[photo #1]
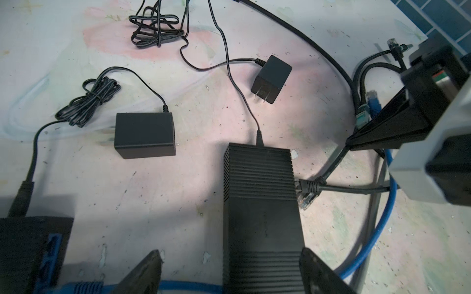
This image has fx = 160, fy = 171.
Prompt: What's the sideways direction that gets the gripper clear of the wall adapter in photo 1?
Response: Right

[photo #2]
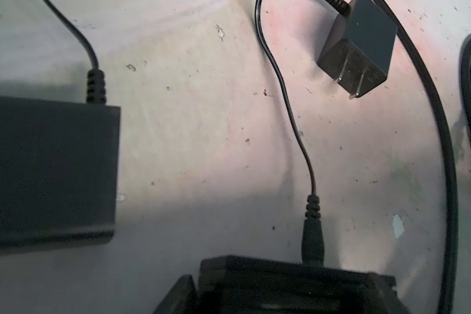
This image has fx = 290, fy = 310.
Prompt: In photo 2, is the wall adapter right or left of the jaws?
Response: Right

